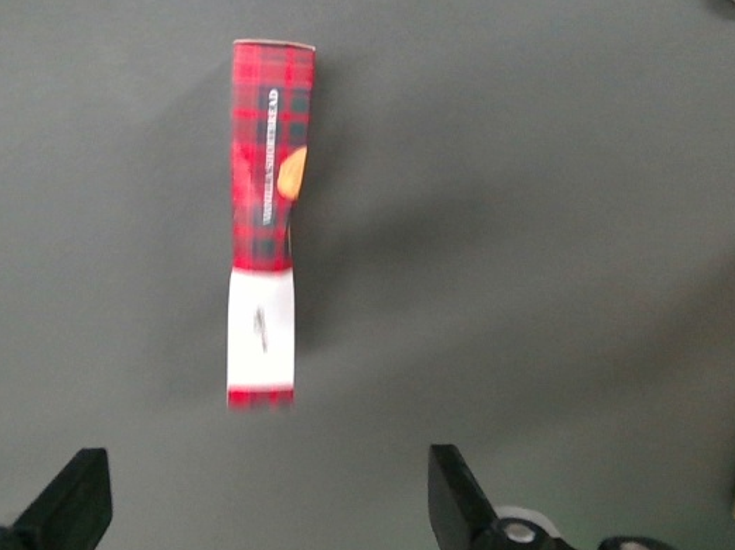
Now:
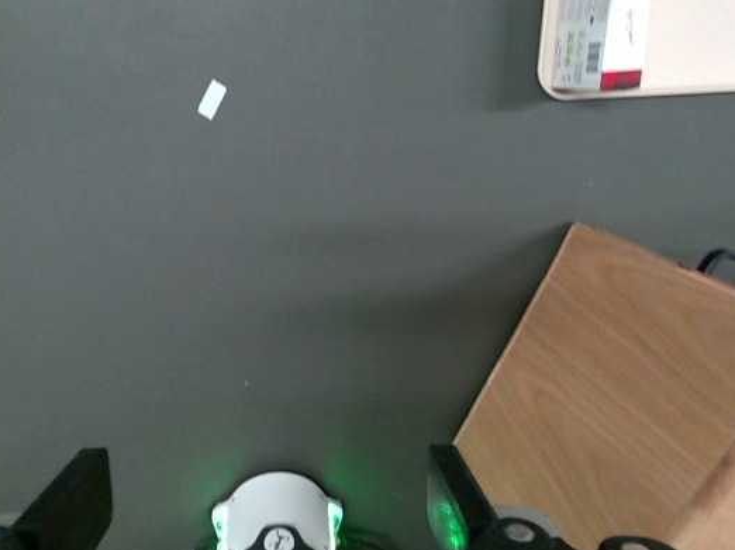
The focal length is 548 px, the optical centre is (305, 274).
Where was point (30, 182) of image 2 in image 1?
[77, 422]
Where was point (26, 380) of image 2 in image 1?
out of view
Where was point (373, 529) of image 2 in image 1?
out of view
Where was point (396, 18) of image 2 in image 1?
[488, 1]
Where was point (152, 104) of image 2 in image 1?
[192, 264]
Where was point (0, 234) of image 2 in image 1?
hidden
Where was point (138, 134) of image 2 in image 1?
[189, 309]
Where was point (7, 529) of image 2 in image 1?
on the gripper
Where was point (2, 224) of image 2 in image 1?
hidden
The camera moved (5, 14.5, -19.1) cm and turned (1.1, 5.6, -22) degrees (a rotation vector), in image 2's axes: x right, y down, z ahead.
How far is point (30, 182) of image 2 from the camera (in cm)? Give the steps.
Match in image 1: (77, 422)
Lens distortion: small
With the camera's turn undone = (77, 422) rotated by (-1.1, -5.6, 22) degrees = (-33, 329)
Disparity in y = 329 - 182 = 147 px
Pixels from centre = 329 - 274 = 55 px
Depth = (focal length × move down - pixels from centre × move ahead) / disparity = (548 × 14.5 - 55 × (-19.1)) / 147 = (7946 - (-1050.5)) / 147 = 8996.5 / 147 = 61.2 cm
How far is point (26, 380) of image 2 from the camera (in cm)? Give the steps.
Match in image 1: out of view, so can't triangulate
Depth by eye ≈ 69.1 cm
